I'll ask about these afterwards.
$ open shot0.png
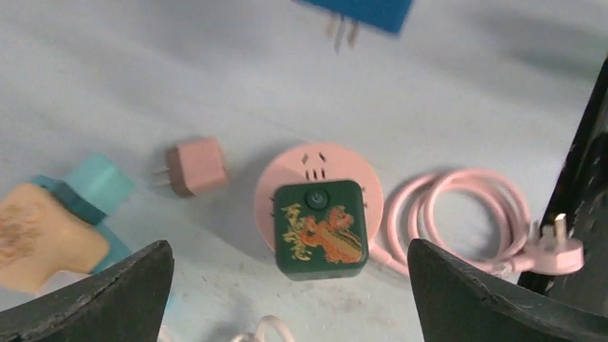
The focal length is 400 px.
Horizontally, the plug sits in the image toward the left.
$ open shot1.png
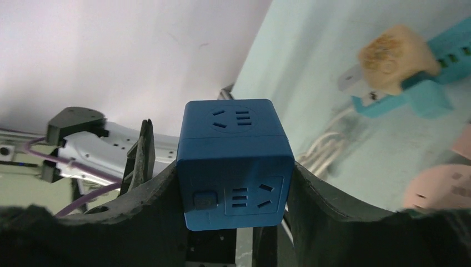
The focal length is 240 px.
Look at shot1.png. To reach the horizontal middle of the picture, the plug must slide left.
